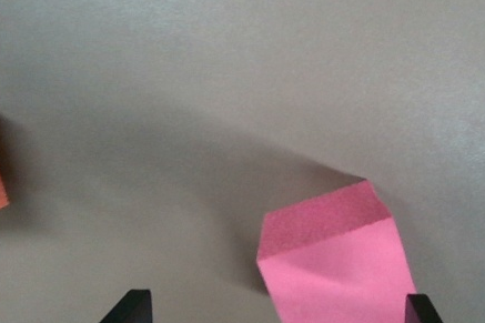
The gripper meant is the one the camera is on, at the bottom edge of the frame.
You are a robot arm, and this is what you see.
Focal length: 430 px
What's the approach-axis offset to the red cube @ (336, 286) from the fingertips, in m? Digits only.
0.016
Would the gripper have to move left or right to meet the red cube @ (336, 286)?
right
